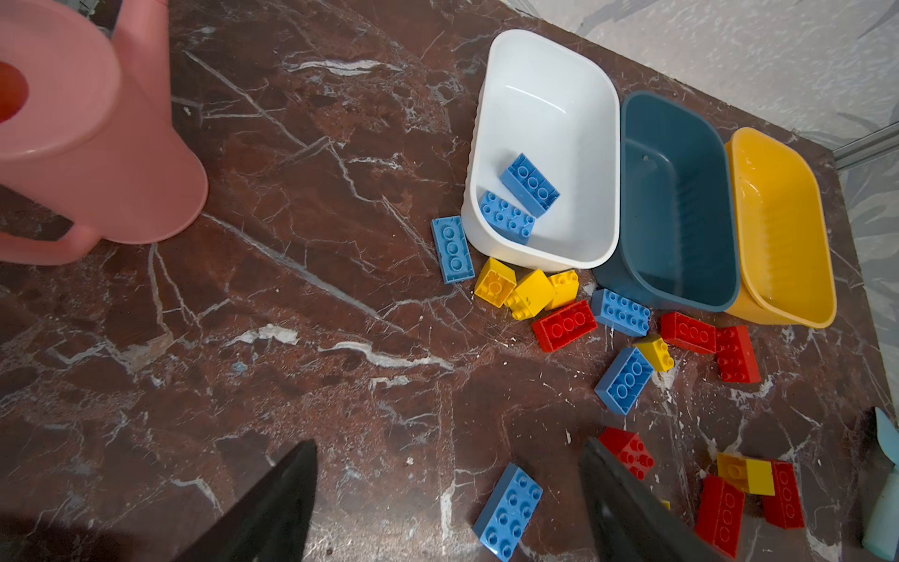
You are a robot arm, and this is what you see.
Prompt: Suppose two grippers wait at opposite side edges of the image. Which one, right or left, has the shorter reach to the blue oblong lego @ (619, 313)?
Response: right

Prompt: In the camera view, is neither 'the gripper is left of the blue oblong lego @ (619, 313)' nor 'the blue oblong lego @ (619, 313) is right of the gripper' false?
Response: yes

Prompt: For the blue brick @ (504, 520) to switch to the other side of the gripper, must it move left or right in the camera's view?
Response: left

